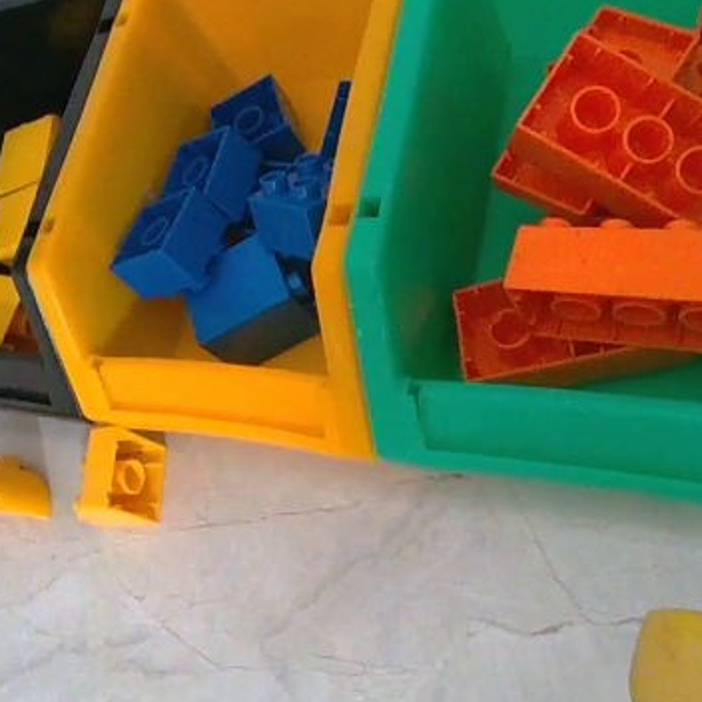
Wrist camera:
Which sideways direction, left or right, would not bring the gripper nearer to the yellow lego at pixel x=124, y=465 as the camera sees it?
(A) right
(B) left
A

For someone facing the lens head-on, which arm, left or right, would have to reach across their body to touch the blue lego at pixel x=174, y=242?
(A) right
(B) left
B

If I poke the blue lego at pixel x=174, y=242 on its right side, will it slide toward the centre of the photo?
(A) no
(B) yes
A

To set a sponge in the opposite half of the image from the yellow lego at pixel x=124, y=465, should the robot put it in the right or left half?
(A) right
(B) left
A

